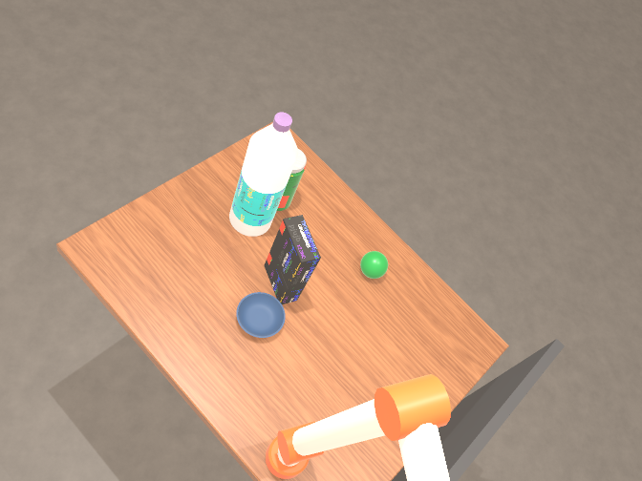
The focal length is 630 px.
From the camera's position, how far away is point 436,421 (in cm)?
62.0

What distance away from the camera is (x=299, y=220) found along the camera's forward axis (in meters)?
1.11

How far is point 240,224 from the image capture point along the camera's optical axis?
1.26 m

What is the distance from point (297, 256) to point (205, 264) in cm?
22.9

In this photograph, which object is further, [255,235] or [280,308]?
[255,235]

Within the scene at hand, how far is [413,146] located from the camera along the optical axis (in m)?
2.73

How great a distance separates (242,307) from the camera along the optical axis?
118.5cm

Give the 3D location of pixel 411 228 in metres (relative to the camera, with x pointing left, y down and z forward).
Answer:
(-0.357, -0.047, 2.496)

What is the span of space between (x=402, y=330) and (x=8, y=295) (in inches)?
51.53

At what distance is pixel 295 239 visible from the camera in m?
1.09

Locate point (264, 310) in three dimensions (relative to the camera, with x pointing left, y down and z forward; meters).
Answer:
(0.108, 0.133, 1.203)

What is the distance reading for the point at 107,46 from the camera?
8.353ft

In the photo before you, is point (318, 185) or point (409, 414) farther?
point (318, 185)

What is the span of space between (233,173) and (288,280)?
1.058 ft

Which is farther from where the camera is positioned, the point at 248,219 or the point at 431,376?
the point at 248,219

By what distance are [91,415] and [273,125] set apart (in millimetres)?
1202

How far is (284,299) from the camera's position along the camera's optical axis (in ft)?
3.94

